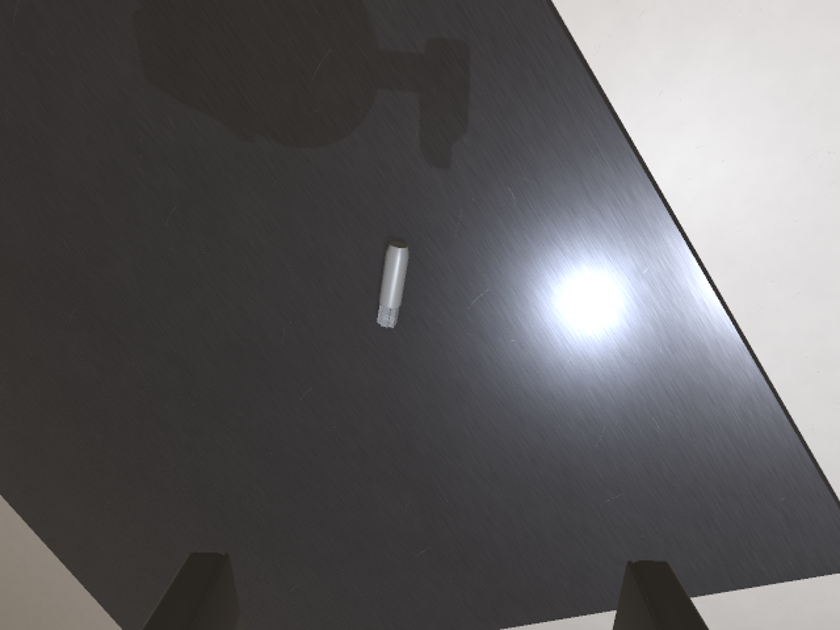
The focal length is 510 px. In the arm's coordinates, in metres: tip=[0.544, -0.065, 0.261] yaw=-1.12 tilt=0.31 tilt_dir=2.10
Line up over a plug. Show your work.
Plug: pixel (393, 284)
Spot straight below the gripper: (545, 266)
Gap right in the picture ≈ -0.092 m
Gap up in the picture ≈ -0.018 m
Picture right, in the arm's axes = (cos(yaw), sin(yaw)) = (cos(-1.12), sin(-1.12)) = (0.436, -0.900)
Picture up, in the arm's axes = (-sin(yaw), cos(yaw)) = (0.900, 0.436)
Move = gap right × picture right + gap up × picture up = -0.092 × (0.436, -0.900) + (-0.018) × (0.900, 0.436) = (-0.056, 0.075) m
New position = tip + move = (0.544, -0.065) + (-0.056, 0.075) = (0.488, 0.010) m
Length of the move = √((-0.056)² + 0.075²) = 0.094 m
Lined up before moving (within 0.02 m)? 0.094 ≥ 0.02, so no
